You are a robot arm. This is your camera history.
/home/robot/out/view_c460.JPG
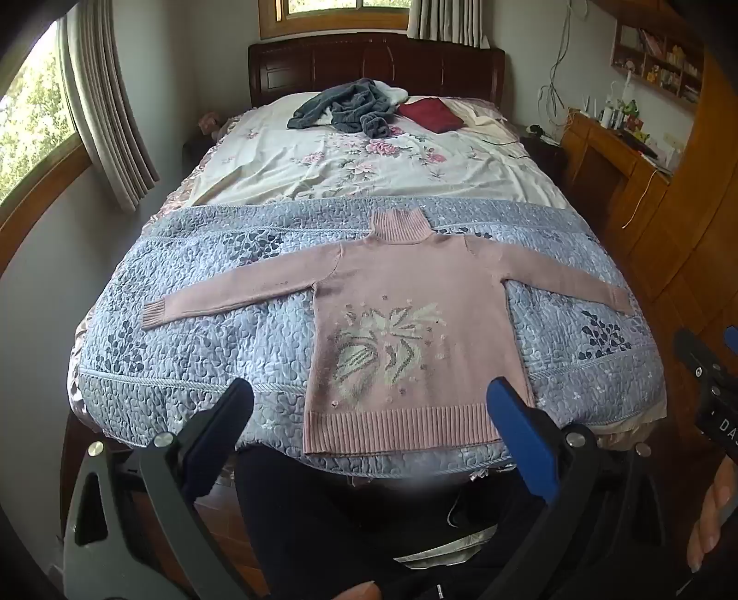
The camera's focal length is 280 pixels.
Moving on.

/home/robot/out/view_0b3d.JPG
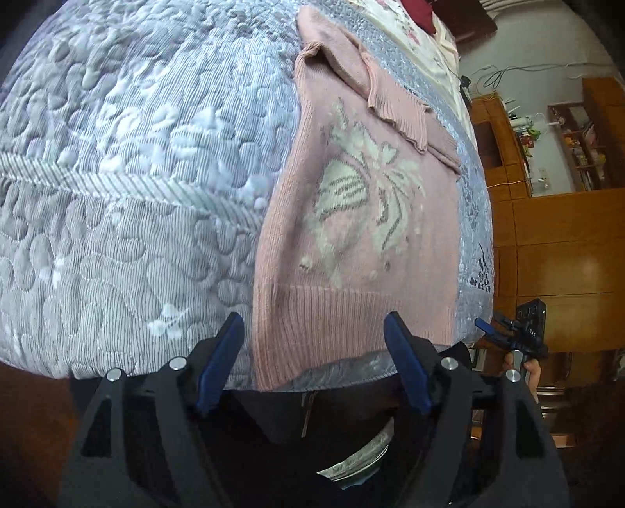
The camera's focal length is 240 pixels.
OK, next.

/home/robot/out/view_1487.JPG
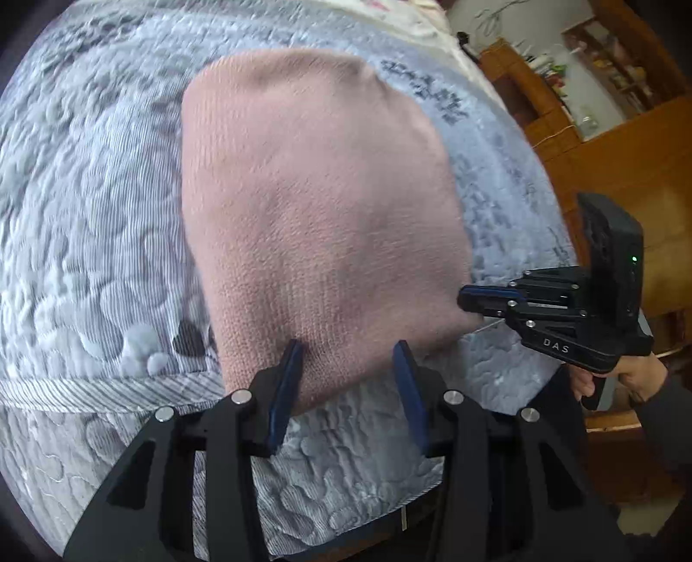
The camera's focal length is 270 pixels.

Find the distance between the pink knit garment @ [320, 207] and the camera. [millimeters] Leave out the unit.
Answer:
119
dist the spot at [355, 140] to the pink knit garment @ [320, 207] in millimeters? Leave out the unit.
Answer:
57
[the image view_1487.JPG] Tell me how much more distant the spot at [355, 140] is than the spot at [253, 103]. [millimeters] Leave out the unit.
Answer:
28
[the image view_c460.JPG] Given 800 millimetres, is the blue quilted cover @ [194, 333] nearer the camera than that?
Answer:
Yes
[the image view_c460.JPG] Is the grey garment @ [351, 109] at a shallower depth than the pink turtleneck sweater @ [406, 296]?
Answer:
No
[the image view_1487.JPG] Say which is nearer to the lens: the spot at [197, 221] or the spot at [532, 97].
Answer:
spot at [197, 221]
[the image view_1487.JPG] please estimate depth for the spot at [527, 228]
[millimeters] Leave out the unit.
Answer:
374
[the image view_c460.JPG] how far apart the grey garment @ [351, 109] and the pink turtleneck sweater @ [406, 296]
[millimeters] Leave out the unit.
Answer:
1176
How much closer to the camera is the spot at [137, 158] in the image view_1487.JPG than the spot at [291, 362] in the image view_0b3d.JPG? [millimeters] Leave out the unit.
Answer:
70
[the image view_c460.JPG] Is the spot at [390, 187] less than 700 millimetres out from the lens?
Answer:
No
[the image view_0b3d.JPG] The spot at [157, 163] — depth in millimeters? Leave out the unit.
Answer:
121
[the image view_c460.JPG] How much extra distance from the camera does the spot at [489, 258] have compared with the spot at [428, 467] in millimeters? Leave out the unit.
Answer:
269
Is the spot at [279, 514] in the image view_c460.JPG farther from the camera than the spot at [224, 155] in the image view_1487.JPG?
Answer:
Yes
